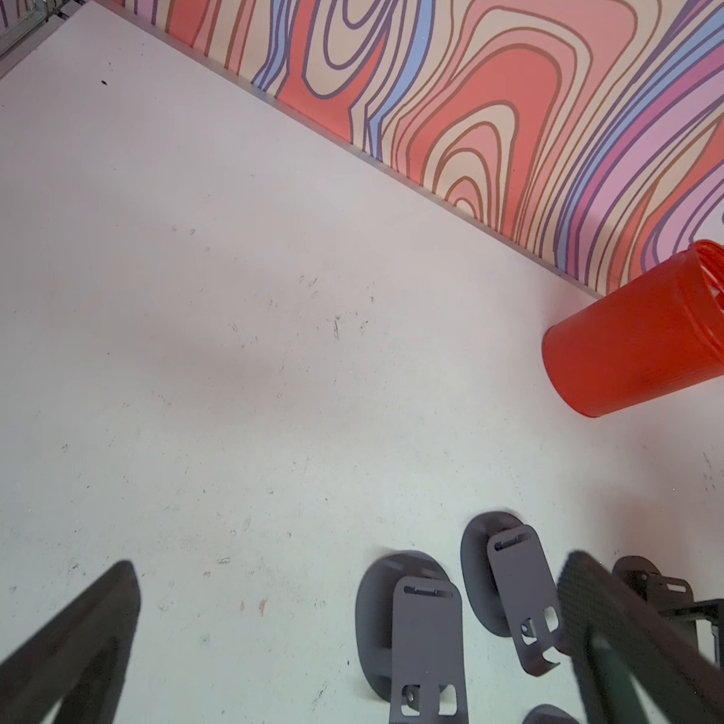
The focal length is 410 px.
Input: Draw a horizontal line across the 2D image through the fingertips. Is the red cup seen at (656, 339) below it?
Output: No.
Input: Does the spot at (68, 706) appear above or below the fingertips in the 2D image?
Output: Below.
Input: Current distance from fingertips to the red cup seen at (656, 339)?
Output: Roughly 38.5 cm.
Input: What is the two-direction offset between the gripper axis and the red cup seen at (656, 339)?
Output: 28.0 cm to the right / 5.9 cm down.
